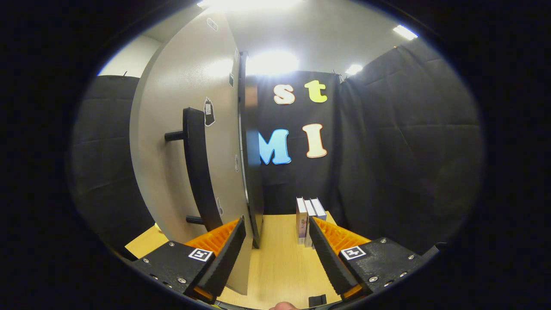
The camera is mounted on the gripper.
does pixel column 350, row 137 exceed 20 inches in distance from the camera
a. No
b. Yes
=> b. Yes
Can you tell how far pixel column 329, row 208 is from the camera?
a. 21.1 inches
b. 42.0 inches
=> b. 42.0 inches
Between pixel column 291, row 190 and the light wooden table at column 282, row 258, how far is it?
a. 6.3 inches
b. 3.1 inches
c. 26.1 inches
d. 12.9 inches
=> c. 26.1 inches
